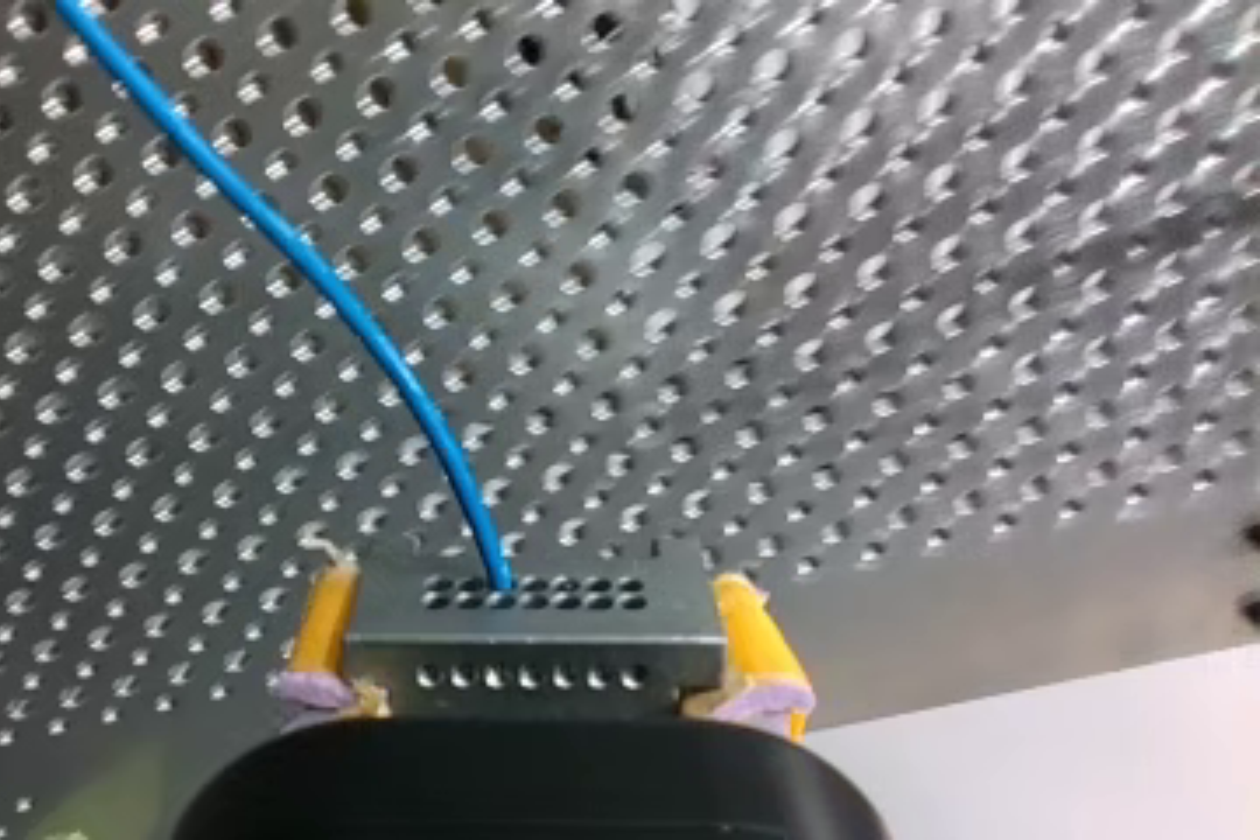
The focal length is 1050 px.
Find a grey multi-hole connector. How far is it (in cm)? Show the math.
Pixel: (596, 642)
Edges: (348, 638), (722, 638)
Span in pixels = 722 − 348 = 374 px
Real span ≈ 3.9 cm
Distance = focal length × real span / span in pixels = 1050 × 3.9 / 374 = 10.9 cm
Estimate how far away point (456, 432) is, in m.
0.32
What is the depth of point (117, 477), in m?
0.33
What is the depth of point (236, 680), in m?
0.36
